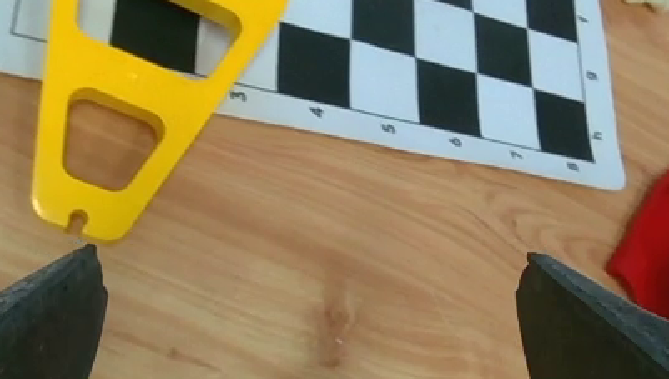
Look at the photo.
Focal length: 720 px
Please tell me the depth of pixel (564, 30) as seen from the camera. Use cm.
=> ~41.9 centimetres
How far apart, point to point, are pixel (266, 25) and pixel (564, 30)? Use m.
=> ~0.203 metres
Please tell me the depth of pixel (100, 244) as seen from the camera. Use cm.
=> ~27.1 centimetres
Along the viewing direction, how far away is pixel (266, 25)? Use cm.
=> ~29.8 centimetres
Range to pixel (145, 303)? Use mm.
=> ~273 millimetres
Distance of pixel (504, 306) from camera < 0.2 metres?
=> no
